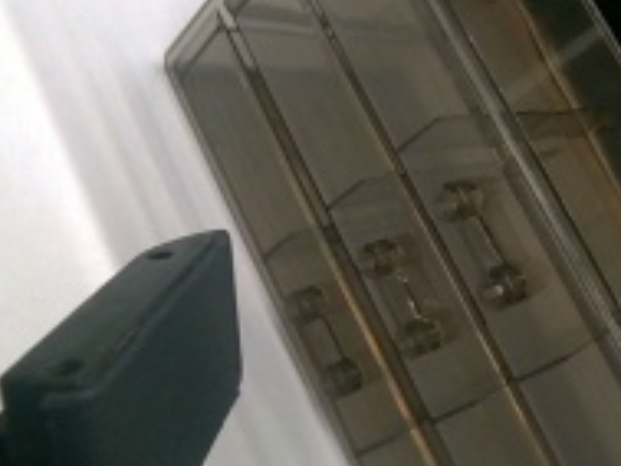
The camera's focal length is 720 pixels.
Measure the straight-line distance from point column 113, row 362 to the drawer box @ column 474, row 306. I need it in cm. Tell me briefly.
Straight-line distance, point column 113, row 362 to the drawer box @ column 474, row 306: 13.2 centimeters.
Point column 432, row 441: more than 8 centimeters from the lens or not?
Yes.
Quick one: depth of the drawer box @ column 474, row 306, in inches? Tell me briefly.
From the lens, the drawer box @ column 474, row 306 is about 7.3 inches away.
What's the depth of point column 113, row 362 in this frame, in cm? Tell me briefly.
The depth of point column 113, row 362 is 7.0 centimeters.
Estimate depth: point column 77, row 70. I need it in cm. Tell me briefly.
Looking through the camera, point column 77, row 70 is about 24.3 centimeters away.
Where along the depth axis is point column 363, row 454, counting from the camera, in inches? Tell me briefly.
The z-distance from the camera to point column 363, row 454 is 8.8 inches.
